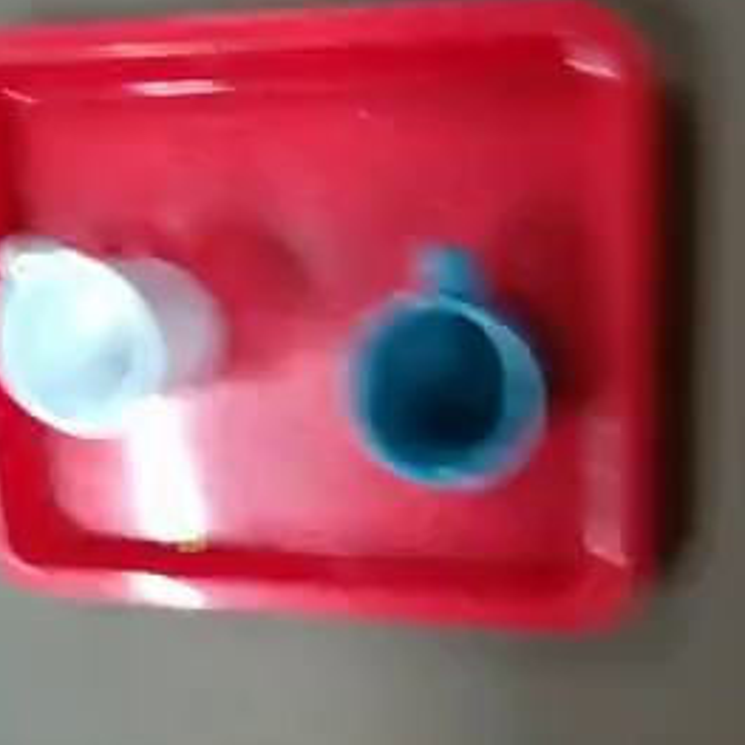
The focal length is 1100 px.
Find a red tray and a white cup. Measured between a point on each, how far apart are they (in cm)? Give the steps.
Red tray: at (276, 151), depth ~ 49.0 cm
White cup: at (86, 335), depth ~ 48.1 cm
Gap across the image ~ 11.7 cm
Depth gap = 49.0 - 48.1 = 0.9 cm
Total distance = sqrt(gap across the image**2 + depth gap**2) = sqrt(11.7**2 + 0.9**2) = 11.7 cm
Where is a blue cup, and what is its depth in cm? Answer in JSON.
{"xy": [451, 392], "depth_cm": 49.1}
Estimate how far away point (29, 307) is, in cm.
47.0
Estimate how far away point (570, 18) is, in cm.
41.9
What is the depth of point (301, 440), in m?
0.522
